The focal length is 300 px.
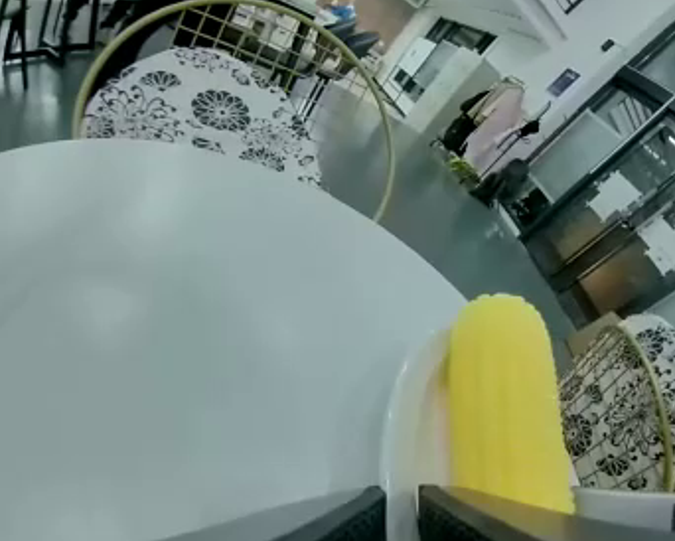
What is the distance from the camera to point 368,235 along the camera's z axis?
0.230m

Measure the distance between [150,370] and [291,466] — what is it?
0.067 meters

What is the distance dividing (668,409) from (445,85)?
5080mm

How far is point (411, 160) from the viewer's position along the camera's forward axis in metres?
3.200

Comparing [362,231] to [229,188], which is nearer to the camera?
[229,188]

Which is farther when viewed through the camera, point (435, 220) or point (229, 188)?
point (435, 220)

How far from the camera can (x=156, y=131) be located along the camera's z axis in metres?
0.450

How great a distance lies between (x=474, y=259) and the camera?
229.8 centimetres

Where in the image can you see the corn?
[506,401]

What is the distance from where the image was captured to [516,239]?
3229 millimetres

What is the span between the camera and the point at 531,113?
3217 millimetres

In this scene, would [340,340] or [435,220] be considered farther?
[435,220]

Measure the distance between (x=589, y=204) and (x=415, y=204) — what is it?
2195mm

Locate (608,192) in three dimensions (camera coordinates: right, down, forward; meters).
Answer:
(2.925, -1.069, 2.559)

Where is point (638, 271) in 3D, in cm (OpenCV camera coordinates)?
(295.6, -17.8, 211.2)

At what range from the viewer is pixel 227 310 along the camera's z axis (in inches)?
5.54

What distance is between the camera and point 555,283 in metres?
2.849

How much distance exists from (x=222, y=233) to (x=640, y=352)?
1.895 feet
